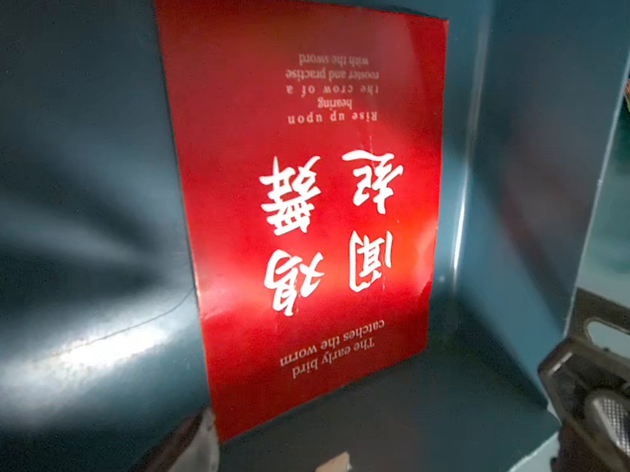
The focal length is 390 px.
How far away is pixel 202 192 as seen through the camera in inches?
4.75

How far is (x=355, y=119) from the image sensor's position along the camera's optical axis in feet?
0.435

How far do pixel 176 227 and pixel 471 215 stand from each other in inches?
4.66

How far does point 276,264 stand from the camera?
0.138 metres

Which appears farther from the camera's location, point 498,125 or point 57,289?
point 498,125

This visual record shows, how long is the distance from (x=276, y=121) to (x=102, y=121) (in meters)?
0.043

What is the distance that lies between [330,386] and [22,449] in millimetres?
95

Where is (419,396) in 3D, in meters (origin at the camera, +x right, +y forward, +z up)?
(0.046, 0.165, -0.065)

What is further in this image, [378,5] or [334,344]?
[334,344]

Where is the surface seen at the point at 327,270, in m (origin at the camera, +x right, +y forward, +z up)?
(0.006, 0.147, -0.012)

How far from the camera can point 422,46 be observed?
13.4 cm

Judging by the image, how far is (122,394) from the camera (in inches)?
5.15

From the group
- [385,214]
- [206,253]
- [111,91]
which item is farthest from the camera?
[385,214]

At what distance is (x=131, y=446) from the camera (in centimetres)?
13.8

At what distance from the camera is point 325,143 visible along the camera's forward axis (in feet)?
0.430

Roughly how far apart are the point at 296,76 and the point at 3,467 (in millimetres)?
129

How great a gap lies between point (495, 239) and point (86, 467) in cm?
16.0

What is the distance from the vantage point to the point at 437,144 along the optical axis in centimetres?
15.0

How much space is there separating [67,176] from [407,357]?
143 mm

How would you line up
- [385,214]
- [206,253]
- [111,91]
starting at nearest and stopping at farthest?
[111,91]
[206,253]
[385,214]

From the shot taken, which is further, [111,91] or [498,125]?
[498,125]

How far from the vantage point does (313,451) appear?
14.9 centimetres

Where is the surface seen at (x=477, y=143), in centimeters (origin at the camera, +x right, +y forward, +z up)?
(7.1, 15.6, 3.7)
